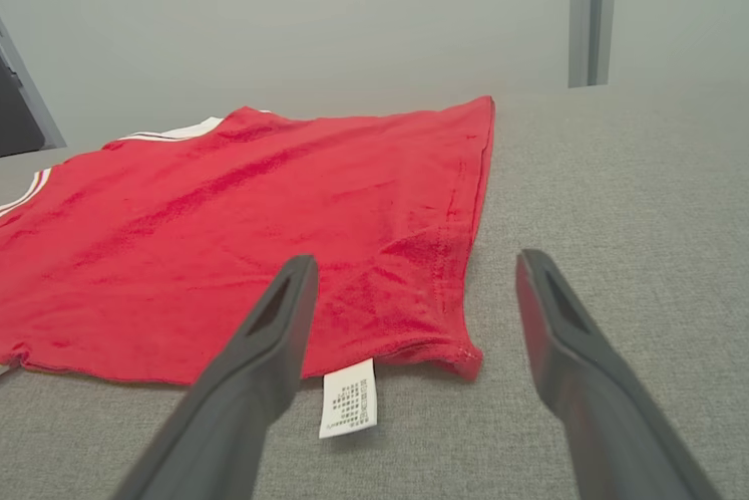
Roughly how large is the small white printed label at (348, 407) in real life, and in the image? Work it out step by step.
True size ≈ 2.8 cm
Edge pixels: (348, 367), (348, 432)
Apparent size = 432 - 367 = 65 px
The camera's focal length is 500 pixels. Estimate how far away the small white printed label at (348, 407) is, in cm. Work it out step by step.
Depth = focal length · true size / apparent size = 500 · 2.8 / 65 = 21.5 cm
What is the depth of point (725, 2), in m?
0.748
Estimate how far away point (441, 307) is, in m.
0.248
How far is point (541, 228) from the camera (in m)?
0.304
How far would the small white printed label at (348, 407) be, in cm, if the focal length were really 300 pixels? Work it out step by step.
Depth = focal length · true size / apparent size = 300 · 2.8 / 65 = 12.9 cm
